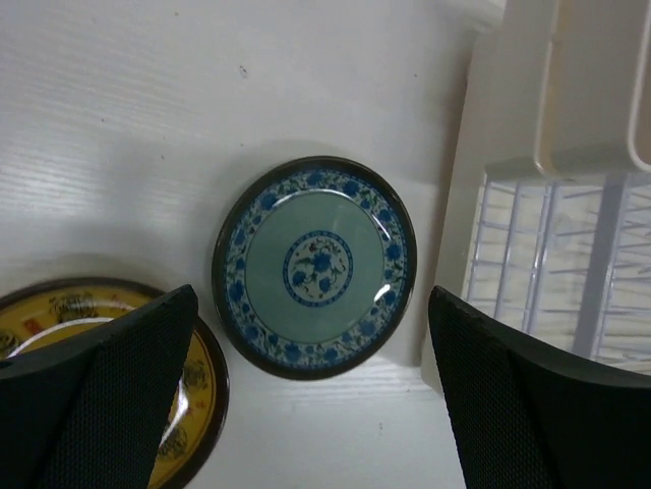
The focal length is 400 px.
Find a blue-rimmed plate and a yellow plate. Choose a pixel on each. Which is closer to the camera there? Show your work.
Blue-rimmed plate: pixel (315, 257), depth ≈ 27.5 cm
Yellow plate: pixel (46, 313), depth ≈ 20.2 cm
Compare the depths: 20.2 < 27.5
Closer to the camera: yellow plate
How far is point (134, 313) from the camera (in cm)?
11.3
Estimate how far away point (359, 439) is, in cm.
31.8
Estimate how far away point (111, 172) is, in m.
0.22
